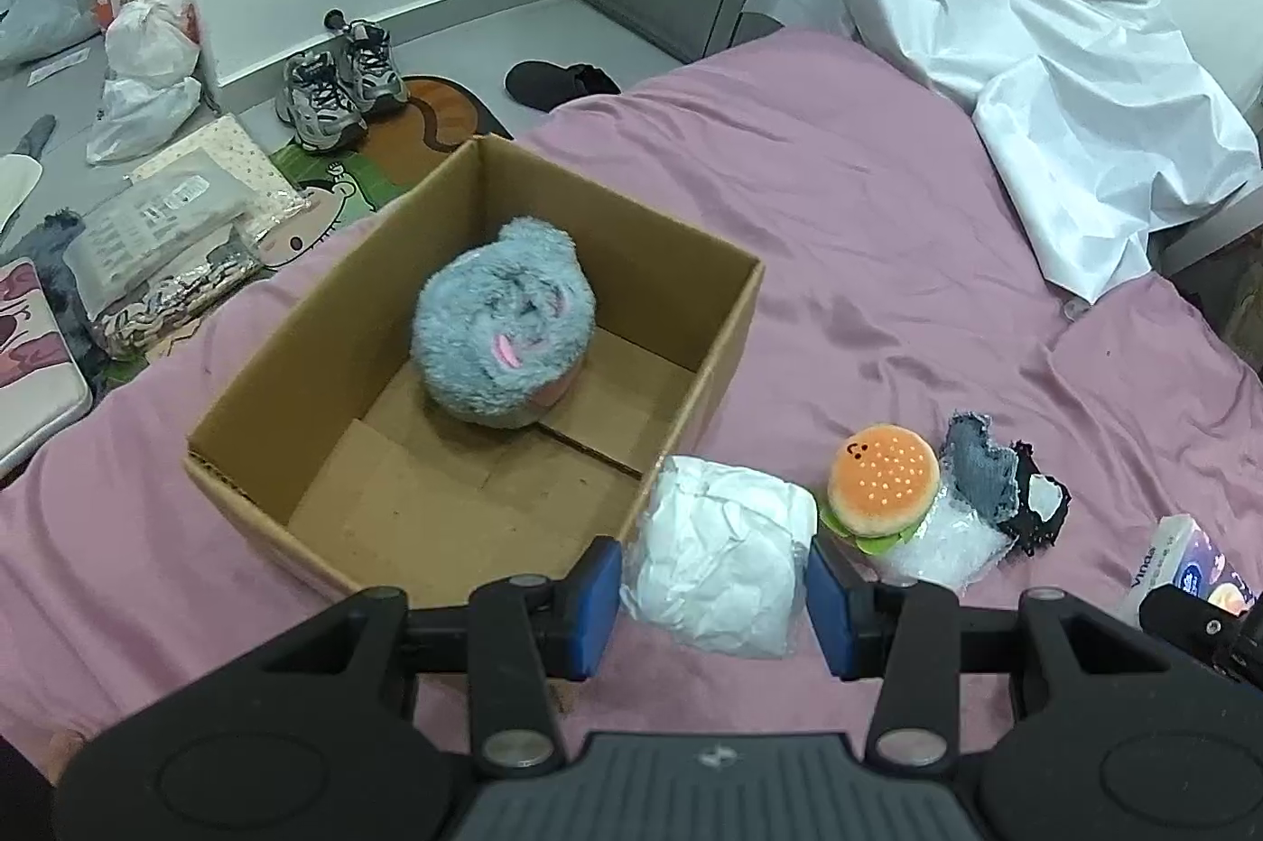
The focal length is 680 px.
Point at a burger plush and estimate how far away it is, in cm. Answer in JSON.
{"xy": [885, 466], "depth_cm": 28.4}
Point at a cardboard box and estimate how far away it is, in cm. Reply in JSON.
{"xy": [323, 450], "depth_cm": 26.5}
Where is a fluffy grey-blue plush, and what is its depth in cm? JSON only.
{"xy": [504, 320], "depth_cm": 26.6}
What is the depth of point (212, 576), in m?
0.23
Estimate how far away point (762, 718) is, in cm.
26.4
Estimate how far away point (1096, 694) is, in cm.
6.2
